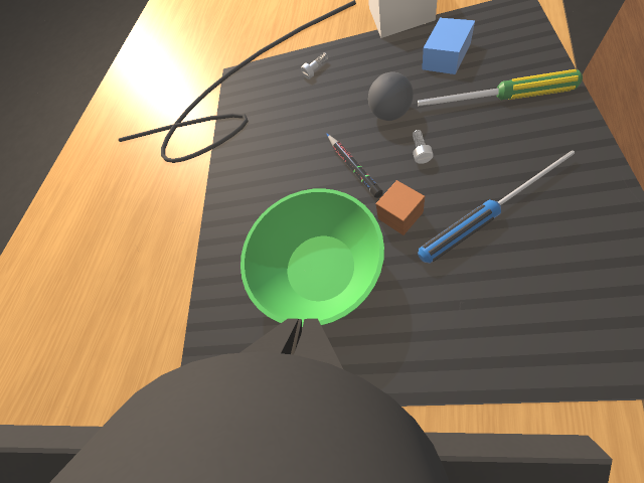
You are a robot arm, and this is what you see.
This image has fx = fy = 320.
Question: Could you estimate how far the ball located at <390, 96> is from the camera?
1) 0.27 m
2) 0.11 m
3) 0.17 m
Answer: 1

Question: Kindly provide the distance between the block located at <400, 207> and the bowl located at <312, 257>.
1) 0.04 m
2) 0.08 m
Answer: 2

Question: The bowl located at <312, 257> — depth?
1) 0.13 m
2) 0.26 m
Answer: 2

